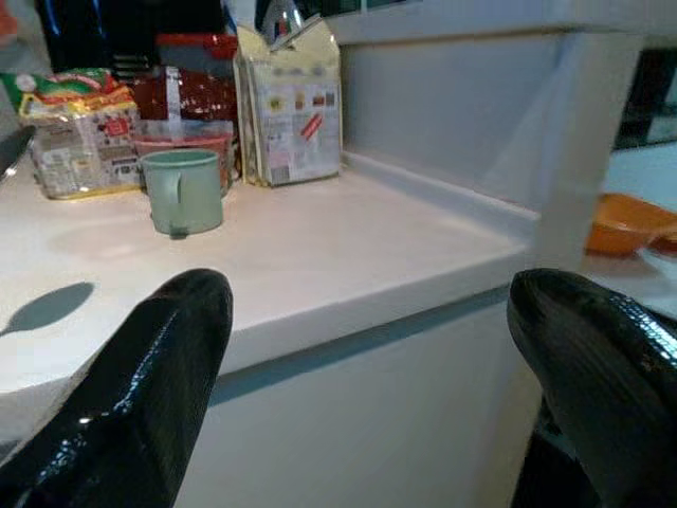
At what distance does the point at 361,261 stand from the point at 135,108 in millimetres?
430

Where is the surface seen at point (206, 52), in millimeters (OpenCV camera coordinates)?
(-207, -314, 677)

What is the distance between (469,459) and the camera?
1.773 ft

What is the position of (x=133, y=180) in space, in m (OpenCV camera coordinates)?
(-0.299, -0.103, 0.629)

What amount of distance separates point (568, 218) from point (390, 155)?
0.257m

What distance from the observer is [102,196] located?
60.6 centimetres

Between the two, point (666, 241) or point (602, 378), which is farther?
point (666, 241)

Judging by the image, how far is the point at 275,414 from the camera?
35.3cm

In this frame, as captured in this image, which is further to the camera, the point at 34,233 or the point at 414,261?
the point at 34,233

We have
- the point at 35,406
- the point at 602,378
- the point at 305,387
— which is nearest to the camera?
the point at 602,378

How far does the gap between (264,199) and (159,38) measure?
0.343m

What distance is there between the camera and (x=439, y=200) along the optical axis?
0.531 meters

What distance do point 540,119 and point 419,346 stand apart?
0.793 feet

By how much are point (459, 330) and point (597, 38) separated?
29.1cm

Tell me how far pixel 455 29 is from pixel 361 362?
0.347m

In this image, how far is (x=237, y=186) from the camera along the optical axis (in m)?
0.648

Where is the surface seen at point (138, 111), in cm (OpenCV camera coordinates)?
(-28.6, -19.9, 61.4)

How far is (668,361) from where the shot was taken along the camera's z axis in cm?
6.1

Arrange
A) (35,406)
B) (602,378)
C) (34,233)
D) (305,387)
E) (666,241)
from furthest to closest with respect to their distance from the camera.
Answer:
(666,241) > (34,233) > (305,387) > (35,406) > (602,378)

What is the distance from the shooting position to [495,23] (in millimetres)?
395

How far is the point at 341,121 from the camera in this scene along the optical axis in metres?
0.656

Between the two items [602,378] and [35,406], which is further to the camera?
[35,406]

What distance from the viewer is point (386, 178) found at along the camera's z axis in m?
0.622
